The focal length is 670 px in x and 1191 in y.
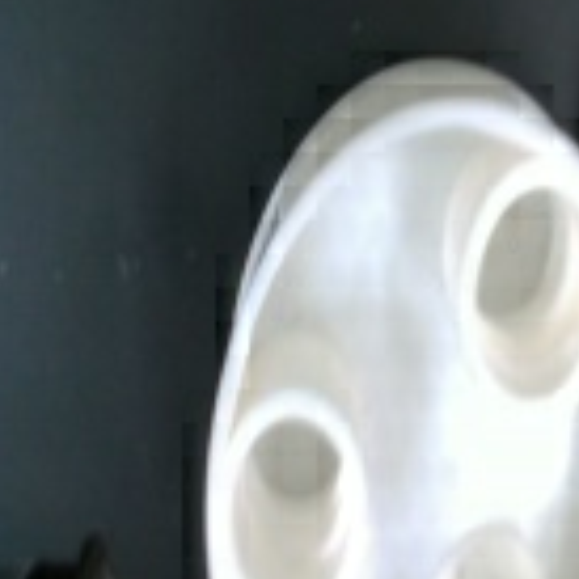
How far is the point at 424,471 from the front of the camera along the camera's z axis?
0.162 m

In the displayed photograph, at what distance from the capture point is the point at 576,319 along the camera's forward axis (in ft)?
0.478

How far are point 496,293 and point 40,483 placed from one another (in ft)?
0.380

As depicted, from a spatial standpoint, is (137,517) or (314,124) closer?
(314,124)

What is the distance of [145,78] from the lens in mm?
156

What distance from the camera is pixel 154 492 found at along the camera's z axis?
17.5 centimetres

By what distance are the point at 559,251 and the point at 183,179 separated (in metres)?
0.088

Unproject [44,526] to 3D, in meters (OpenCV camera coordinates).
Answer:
(-0.061, 0.033, 0.178)

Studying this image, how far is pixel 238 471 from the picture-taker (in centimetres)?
14.6

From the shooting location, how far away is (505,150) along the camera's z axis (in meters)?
0.128

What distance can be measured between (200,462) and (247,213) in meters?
0.039

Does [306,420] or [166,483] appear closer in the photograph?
[306,420]

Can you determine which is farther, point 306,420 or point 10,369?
point 10,369

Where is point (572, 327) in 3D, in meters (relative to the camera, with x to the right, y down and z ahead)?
(0.064, 0.005, 0.146)

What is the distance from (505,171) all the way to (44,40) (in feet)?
0.337

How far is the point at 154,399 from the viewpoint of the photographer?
17.0 cm

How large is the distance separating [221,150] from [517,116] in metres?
0.069

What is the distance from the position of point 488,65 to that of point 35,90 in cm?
10.4

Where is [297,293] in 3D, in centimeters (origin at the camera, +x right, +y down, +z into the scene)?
(0.2, 0.1, 15.0)

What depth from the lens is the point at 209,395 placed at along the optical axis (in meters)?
0.170

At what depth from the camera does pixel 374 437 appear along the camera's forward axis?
0.528 feet
